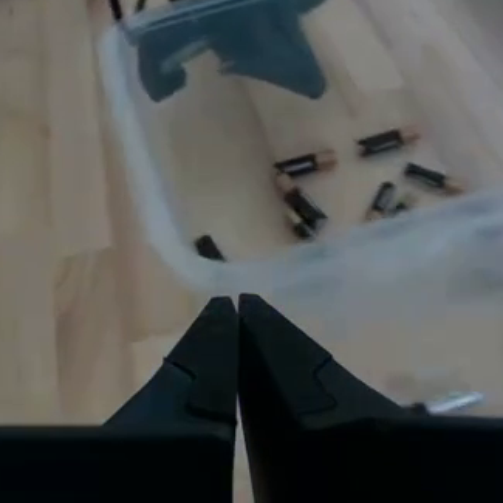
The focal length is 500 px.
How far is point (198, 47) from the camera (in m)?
0.35
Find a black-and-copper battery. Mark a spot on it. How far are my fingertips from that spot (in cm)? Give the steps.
Where the fingertips would meet: pixel (226, 311), depth ~ 10.9 cm
Black-and-copper battery: pixel (308, 163), depth ~ 39.6 cm
Forward = object depth - fingertip depth = 39.6 - 10.9 = 28.7 cm
Right of the fingertips ~ 9.3 cm
Down from the fingertips ~ -6.8 cm
Total distance = sqrt(forward**2 + right**2 + down**2) = sqrt(28.7**2 + 9.3**2 + (-6.8)**2) = 30.9 cm
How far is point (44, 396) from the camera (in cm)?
31.8
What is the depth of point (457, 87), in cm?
42.6
